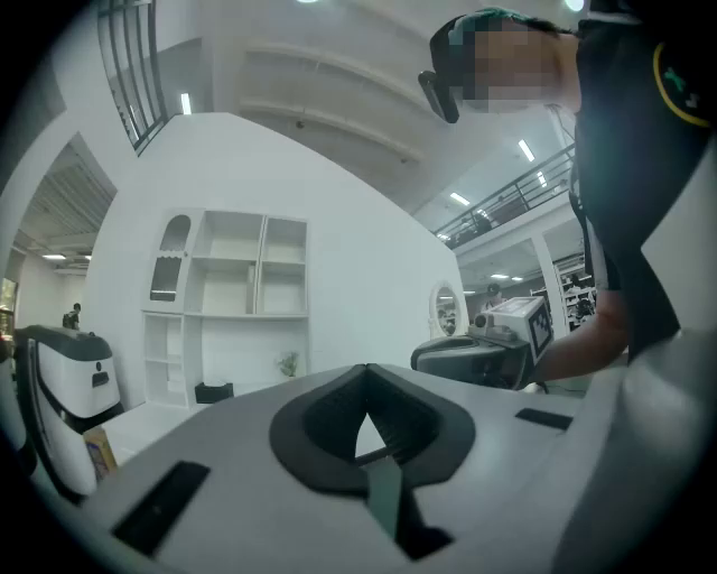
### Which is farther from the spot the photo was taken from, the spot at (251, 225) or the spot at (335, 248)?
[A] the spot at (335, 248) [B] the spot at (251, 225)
[A]

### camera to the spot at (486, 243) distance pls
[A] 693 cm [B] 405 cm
[B]

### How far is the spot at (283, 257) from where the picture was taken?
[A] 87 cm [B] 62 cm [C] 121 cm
[C]

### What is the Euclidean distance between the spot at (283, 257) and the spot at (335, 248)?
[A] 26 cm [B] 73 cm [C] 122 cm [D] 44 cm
[D]

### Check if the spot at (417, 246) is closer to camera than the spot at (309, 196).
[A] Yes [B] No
[B]

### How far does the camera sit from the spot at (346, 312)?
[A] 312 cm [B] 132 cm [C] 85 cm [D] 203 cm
[B]

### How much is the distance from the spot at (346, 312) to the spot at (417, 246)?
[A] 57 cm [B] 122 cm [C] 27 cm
[B]

